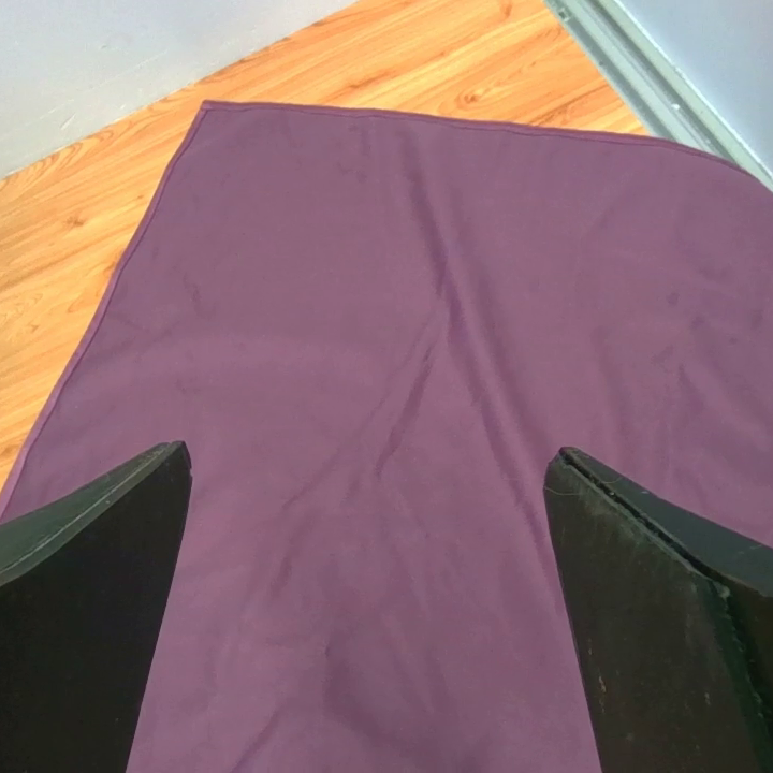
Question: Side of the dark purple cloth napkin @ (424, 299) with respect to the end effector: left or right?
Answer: right

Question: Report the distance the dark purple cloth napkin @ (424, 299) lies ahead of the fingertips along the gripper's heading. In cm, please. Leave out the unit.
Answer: 23.6

